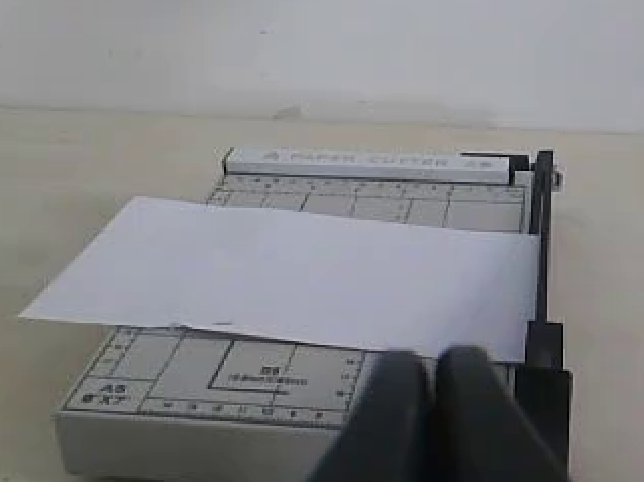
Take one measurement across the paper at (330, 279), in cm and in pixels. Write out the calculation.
Physical size ≈ 22.7 cm
Edge pixels: (77, 256), (533, 299)
Size in the image = √((533 - 77)² + (299 - 256)²) = 458 px
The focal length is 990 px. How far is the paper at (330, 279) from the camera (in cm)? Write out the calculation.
Depth = focal length · physical size / size in the image = 990 · 22.7 / 458 = 49.1 cm
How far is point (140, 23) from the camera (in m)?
0.723
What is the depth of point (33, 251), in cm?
57.4
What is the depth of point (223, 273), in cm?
47.9
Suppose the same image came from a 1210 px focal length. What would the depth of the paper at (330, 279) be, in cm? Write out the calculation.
Depth = focal length · physical size / size in the image = 1210 · 22.7 / 458 = 60.0 cm
